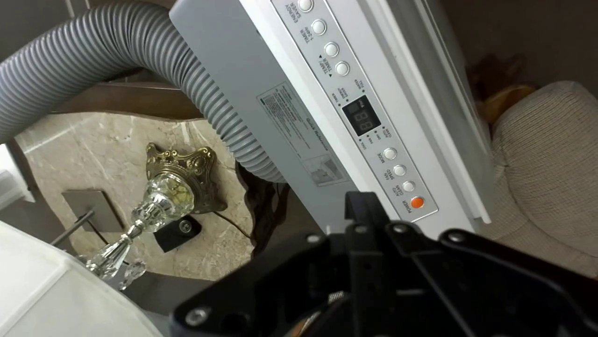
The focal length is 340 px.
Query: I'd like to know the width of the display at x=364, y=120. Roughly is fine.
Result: 3 centimeters.
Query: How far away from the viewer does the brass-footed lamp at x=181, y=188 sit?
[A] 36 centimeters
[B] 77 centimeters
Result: B
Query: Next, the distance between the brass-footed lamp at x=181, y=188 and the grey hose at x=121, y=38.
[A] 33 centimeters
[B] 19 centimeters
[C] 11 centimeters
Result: A
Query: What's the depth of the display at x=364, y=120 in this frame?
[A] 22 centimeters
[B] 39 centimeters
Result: B
